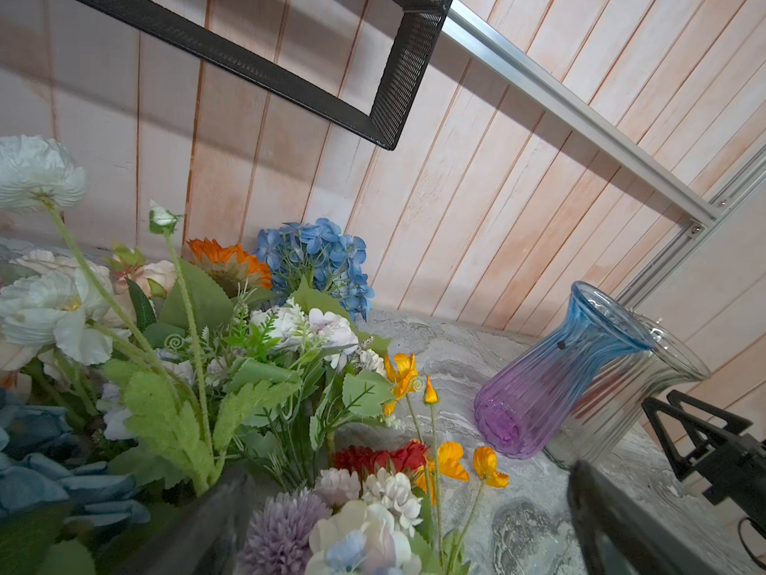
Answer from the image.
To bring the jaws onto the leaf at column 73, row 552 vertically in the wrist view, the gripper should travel eighty-one millimetres down.
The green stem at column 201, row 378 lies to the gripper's left.
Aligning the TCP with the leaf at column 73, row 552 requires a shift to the left.
